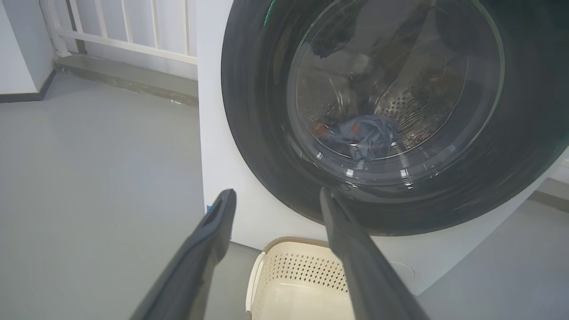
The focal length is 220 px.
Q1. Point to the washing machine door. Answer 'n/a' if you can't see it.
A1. column 258, row 134

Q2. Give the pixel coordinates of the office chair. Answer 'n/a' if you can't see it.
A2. n/a

